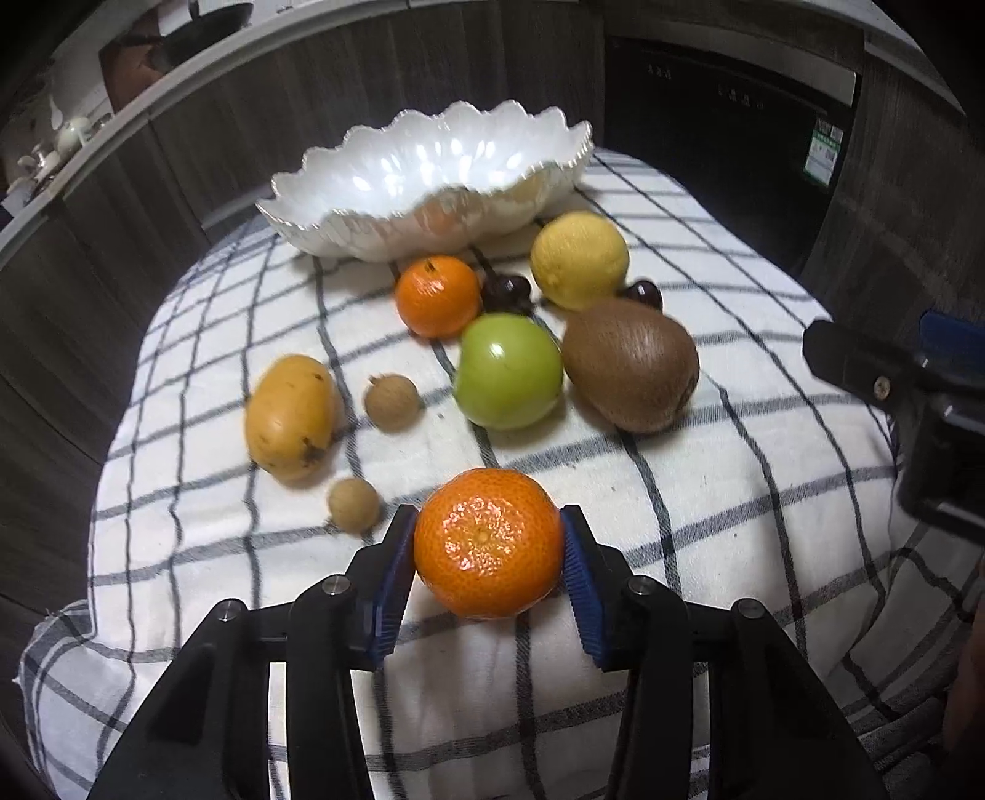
check: width of the tangerine at column 487, row 534 < 2 cm? (Y/N) -> N
Give the 3D distance separating the white scalloped bowl at column 460, row 176 and the tangerine at column 487, row 534. -> 36.9 cm or so.
Please estimate how far the kiwi at column 631, row 359 lies from the white checked cloth at column 764, row 495. -> Roughly 9.4 cm.
